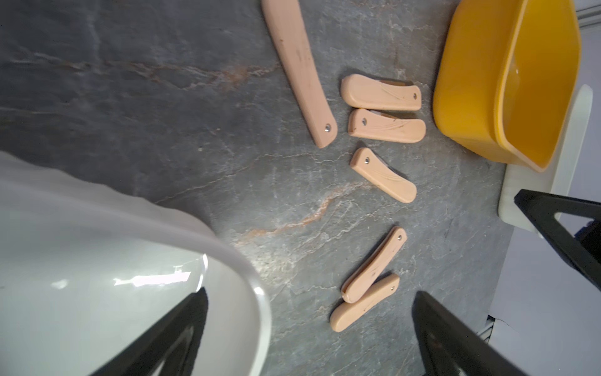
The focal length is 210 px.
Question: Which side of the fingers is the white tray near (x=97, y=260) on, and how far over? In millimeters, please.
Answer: 108 left

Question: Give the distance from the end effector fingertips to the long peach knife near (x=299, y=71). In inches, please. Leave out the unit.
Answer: 5.0

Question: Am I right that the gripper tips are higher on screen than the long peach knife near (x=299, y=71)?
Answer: no

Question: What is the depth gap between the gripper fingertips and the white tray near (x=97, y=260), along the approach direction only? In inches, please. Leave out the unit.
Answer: 0.8

